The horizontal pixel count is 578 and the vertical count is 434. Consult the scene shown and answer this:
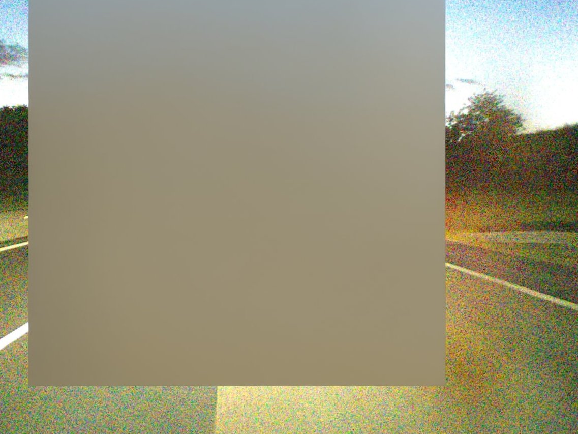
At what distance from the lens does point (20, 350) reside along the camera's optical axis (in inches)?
311

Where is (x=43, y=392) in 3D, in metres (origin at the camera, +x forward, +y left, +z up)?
(6.25, 1.88, -1.28)

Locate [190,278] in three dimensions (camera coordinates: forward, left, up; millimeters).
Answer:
(15133, 1824, -1070)

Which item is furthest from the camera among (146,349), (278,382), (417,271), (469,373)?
(417,271)

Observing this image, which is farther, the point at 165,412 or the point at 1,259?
the point at 1,259

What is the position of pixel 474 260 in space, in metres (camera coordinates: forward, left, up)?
(20.51, -4.55, -1.01)

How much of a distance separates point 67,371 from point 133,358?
77 centimetres

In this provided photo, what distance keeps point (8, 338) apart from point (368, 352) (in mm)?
3727

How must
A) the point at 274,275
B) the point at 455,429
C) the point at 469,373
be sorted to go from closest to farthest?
the point at 455,429, the point at 469,373, the point at 274,275

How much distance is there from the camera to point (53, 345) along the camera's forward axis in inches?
325

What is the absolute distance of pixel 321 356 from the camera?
799 centimetres

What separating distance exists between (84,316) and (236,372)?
3684 mm

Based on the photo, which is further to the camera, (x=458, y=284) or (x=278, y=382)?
(x=458, y=284)

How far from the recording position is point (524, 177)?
151 ft

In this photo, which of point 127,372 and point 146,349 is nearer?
point 127,372

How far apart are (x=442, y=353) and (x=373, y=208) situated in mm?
8131

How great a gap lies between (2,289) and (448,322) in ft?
22.9

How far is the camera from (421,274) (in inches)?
651

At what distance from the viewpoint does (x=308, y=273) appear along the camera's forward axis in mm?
16334

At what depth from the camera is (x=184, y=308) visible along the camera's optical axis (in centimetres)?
1097

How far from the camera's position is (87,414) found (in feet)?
18.5

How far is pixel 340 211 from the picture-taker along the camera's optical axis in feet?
58.6

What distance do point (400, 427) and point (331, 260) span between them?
13760 millimetres
